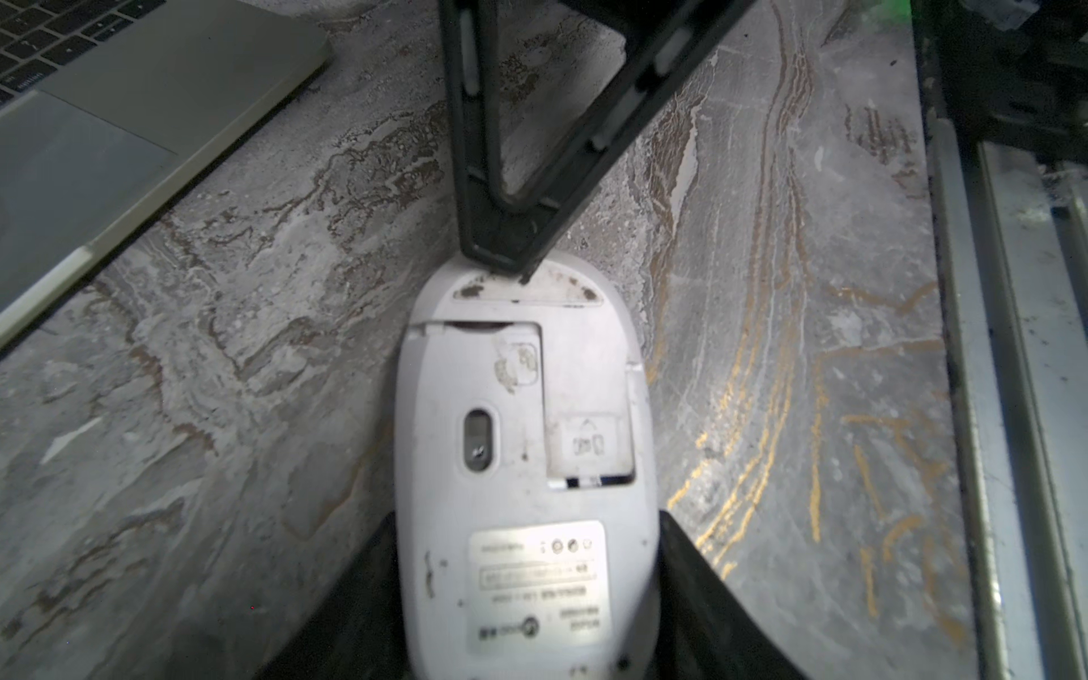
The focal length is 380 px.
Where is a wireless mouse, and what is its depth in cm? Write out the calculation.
Position in the image: (527, 480)
Endpoints: (394, 468), (653, 465)
Span in the image = sqrt((653 - 394)**2 + (468 - 465)**2) = 259 px
True span ~ 5.3 cm
Depth = focal length * true span / span in the image = 380 * 5.3 / 259 = 7.8 cm
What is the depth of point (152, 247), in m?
0.137
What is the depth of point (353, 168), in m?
0.155
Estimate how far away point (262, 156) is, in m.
0.157
